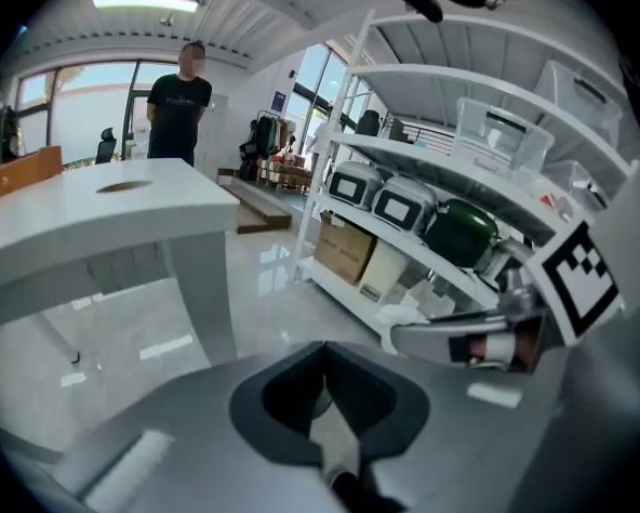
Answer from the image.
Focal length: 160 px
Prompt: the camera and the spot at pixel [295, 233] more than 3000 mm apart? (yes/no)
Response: no

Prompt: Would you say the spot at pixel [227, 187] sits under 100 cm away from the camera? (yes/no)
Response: no

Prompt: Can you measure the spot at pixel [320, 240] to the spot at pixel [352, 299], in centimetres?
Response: around 45.4 cm

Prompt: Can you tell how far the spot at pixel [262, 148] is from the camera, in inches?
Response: around 116.4 in

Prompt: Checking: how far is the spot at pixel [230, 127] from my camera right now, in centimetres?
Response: around 254.1 cm

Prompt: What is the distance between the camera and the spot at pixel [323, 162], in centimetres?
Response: around 85.7 cm

